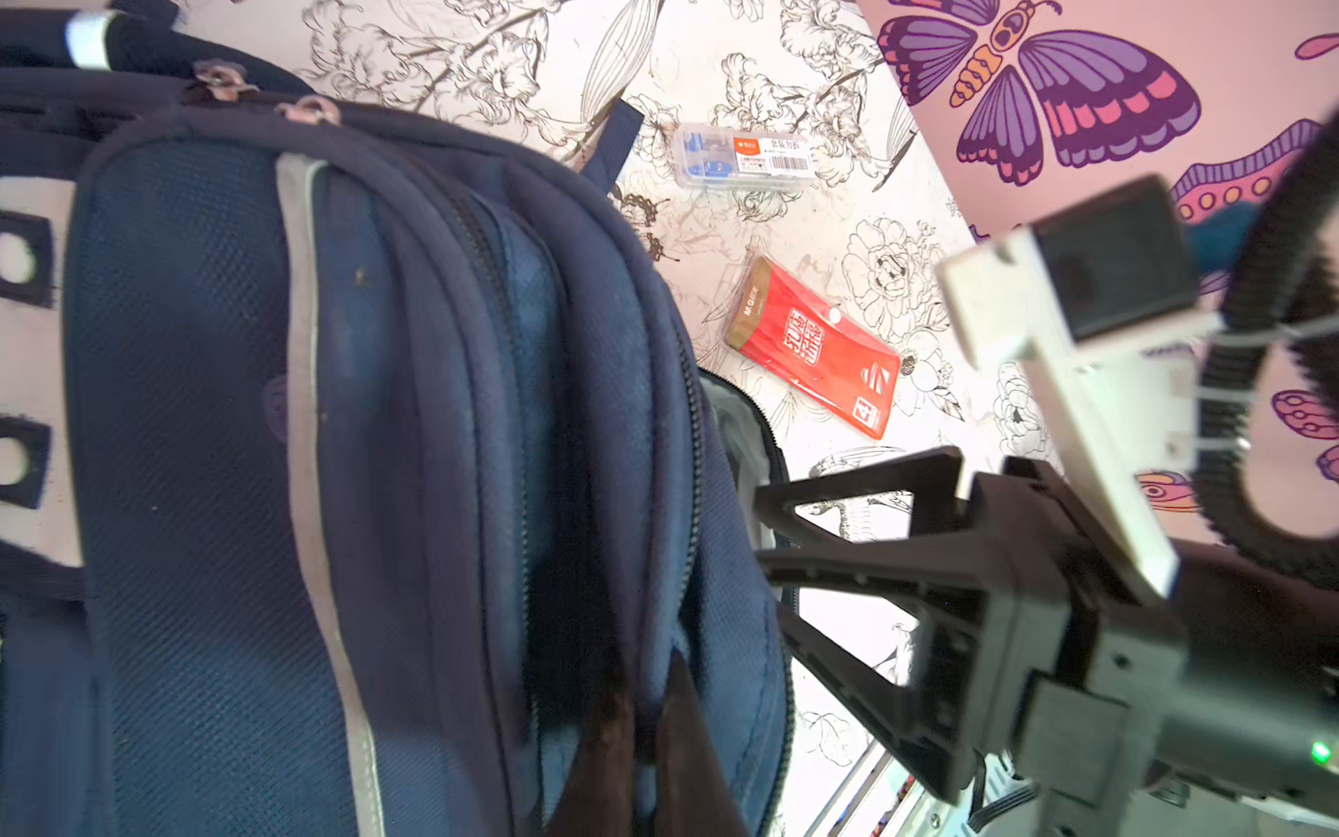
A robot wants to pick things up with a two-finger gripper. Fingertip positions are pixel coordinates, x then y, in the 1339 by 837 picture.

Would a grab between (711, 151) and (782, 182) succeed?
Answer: No

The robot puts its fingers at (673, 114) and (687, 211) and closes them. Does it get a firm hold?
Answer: No

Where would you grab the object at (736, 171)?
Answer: [[741, 126], [754, 209]]

